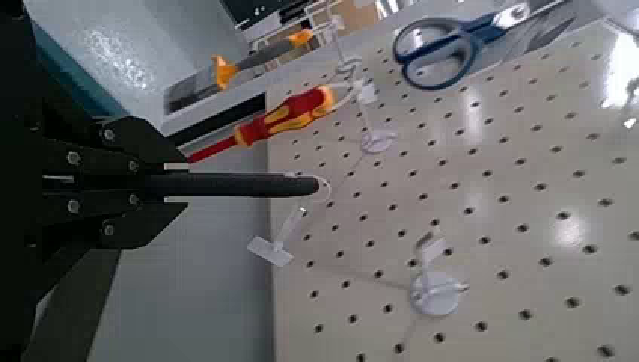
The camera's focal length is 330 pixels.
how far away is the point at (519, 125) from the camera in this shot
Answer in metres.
Approximately 0.300m.
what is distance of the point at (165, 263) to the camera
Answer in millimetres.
The point at (165, 263) sits about 419mm away.
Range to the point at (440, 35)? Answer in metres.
Estimated at 0.284m.
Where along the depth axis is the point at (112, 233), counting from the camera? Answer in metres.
Roughly 0.105m.
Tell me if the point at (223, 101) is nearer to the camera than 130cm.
yep
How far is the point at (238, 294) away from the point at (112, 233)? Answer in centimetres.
About 25.9cm, straight-line.
